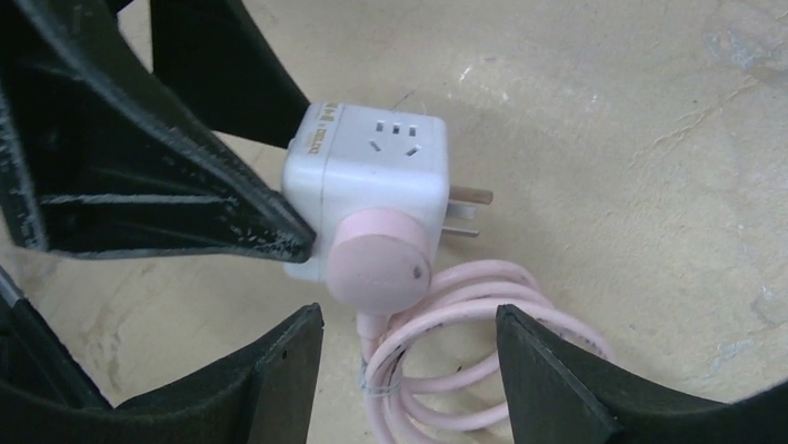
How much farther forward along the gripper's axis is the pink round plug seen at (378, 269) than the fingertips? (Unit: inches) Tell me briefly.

Close to 0.7 inches.

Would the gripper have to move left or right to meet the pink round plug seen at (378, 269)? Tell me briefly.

From what I can see, left.

